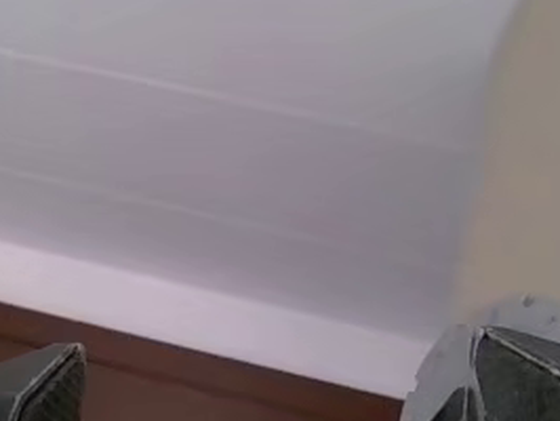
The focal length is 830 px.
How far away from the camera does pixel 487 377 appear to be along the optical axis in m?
0.102

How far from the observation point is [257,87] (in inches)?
36.68

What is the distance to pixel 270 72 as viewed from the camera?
0.911m

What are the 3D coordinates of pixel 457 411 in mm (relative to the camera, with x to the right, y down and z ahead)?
(63, 72, 297)

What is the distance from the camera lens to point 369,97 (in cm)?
91.5

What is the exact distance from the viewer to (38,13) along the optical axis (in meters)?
0.896

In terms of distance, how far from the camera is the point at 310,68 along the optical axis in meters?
0.897

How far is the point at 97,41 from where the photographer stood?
0.914 metres

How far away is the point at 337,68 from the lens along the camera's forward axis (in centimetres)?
89.1

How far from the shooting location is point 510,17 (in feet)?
2.631
